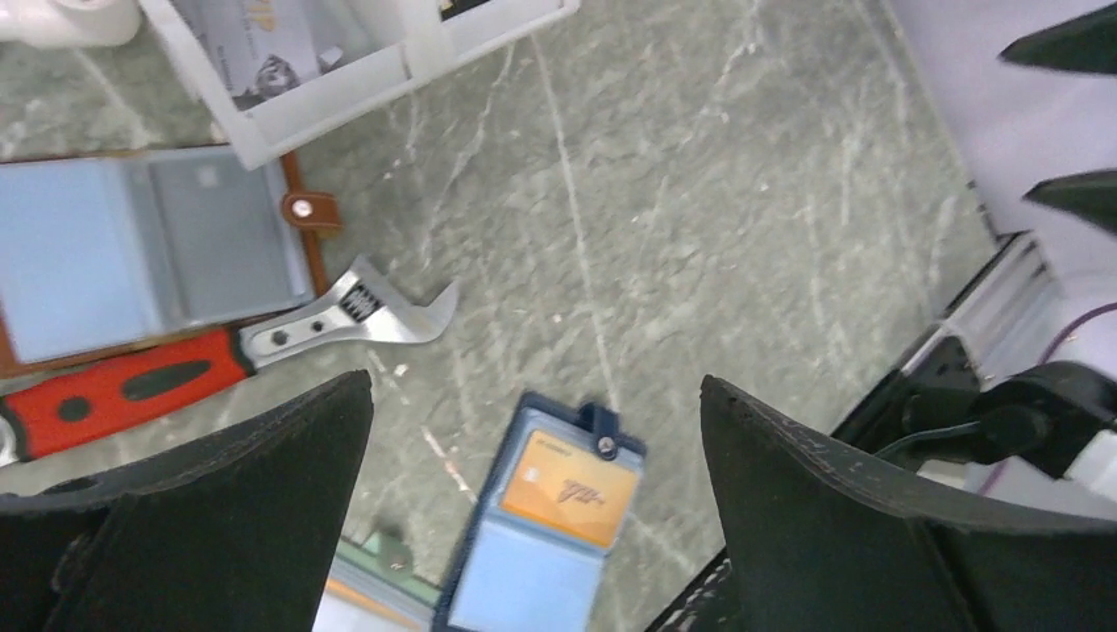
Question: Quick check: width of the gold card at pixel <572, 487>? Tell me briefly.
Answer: Somewhere near 5.4 cm.

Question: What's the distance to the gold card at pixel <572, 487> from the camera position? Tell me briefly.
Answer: The gold card at pixel <572, 487> sits about 37.6 cm away.

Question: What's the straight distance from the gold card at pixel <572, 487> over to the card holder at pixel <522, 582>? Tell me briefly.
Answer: Around 6.6 cm.

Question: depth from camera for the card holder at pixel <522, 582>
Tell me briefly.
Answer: Around 35.9 cm.

